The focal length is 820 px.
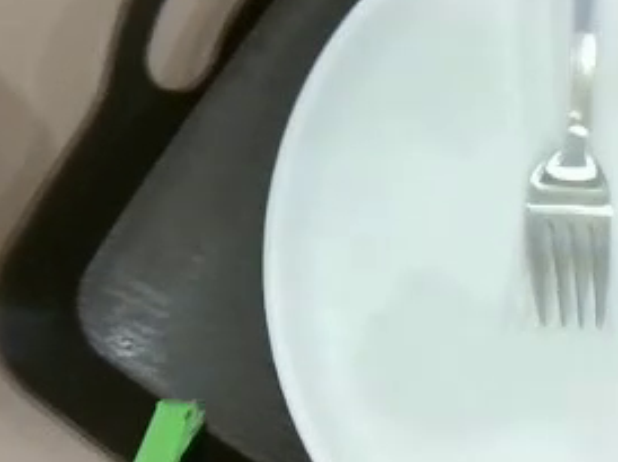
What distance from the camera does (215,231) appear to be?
26.6 centimetres

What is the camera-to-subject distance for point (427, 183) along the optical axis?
0.25 meters

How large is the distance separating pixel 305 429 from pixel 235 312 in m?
0.05

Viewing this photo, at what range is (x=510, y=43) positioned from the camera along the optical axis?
0.25 m

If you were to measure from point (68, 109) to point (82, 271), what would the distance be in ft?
0.18

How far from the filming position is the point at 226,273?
26.6 centimetres

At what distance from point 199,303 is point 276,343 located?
35mm

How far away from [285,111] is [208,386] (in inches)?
3.66

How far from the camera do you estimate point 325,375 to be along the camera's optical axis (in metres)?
0.24

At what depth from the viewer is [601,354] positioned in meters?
0.25

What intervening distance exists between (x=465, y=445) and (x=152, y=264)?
0.383 ft

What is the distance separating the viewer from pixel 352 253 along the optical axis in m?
0.25

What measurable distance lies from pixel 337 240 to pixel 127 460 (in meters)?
0.10

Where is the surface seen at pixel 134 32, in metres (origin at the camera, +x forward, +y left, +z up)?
(0.268, 0.060, 0.066)

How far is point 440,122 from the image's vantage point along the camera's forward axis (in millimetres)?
249

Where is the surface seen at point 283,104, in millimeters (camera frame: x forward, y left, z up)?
(267, 9, 41)

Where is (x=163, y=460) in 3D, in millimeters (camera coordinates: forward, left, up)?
(121, 23, -35)

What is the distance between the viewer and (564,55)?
0.25 m
